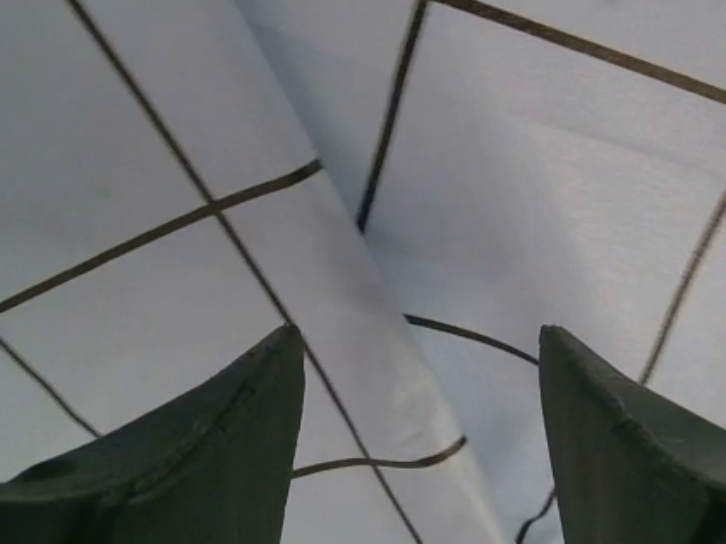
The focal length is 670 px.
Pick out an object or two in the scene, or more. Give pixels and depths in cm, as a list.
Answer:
- cloth [596,189]: 15.3 cm

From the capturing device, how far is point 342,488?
0.219m

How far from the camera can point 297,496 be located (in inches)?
8.81

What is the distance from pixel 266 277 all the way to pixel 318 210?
2.5 centimetres

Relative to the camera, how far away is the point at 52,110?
16.0 centimetres

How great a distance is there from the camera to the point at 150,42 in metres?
0.149

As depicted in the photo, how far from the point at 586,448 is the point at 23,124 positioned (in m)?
0.143

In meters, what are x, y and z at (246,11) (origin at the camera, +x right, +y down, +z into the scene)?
(-0.024, -0.055, 0.143)

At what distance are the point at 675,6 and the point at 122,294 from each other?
6.01 inches

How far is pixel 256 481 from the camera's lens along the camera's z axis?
0.111 meters

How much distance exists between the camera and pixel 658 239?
0.158 metres

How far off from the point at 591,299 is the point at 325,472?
10.2cm

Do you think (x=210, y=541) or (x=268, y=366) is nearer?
(x=210, y=541)

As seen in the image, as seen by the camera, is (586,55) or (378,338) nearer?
(586,55)

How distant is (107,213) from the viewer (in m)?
0.174

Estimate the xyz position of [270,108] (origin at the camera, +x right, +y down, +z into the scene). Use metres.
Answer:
(-0.021, -0.037, 0.154)

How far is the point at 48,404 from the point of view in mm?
213

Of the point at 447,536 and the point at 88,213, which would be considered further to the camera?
the point at 447,536
